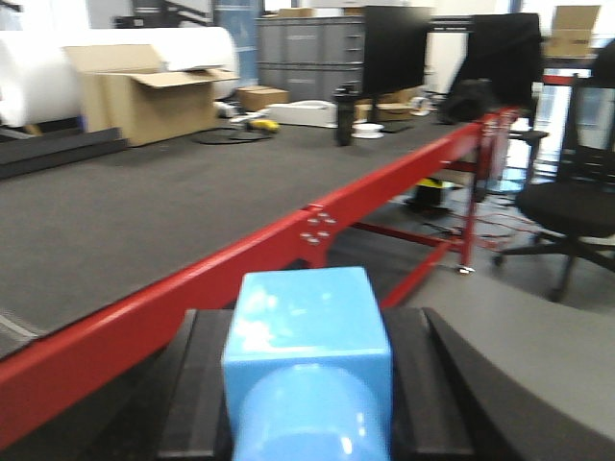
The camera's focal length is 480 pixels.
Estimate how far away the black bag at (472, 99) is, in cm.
198.3
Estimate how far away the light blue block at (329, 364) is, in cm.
8.9
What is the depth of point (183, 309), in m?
0.79
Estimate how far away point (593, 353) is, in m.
1.68
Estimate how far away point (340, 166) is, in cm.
139.4
